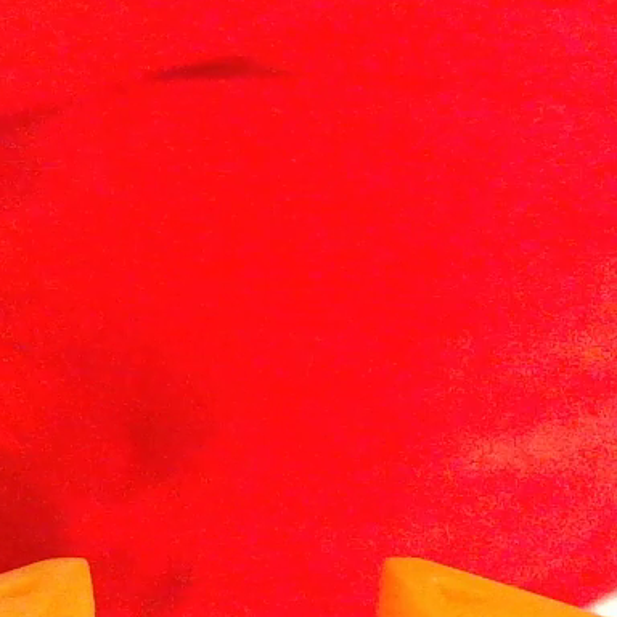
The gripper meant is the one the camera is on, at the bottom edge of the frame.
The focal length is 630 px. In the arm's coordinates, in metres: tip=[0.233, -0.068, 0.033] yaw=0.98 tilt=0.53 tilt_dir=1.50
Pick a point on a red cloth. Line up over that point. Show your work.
Red cloth: at (463, 238)
Going straight down, the gripper lands at: (171, 524)
Error right in the picture: about 0.066 m
Error up in the picture: about 0.052 m
Picture right, in the arm's axes = (cos(yaw), sin(yaw)) = (cos(0.98), sin(0.98)) = (0.557, 0.830)
Picture up, in the arm's axes = (-sin(yaw), cos(yaw)) = (-0.830, 0.557)
Move = error right * picture right + error up * picture up = 0.066 * (0.557, 0.830) + 0.052 * (-0.830, 0.557) = (-0.006, 0.084) m
Goal = tip + move = (0.233, -0.068) + (-0.006, 0.084) = (0.227, 0.016) m
Distance to move = sqrt((-0.006)^2 + 0.084^2) = 0.084 m
Lined up before the move (within 0.02 m)? 0.084 >= 0.02, so no
